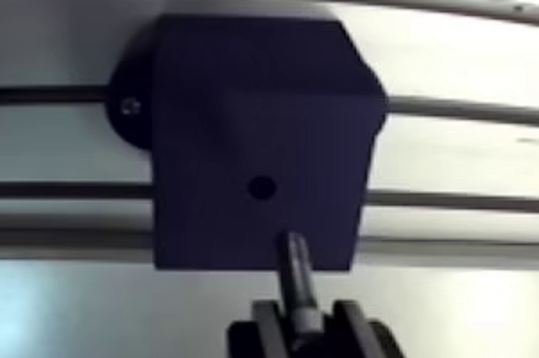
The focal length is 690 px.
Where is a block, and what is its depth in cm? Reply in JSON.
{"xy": [253, 95], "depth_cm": 21.2}
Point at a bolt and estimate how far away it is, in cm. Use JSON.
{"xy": [298, 281], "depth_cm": 18.7}
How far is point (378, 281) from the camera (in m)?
0.338
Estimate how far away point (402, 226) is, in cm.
33.0
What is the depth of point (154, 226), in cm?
24.5
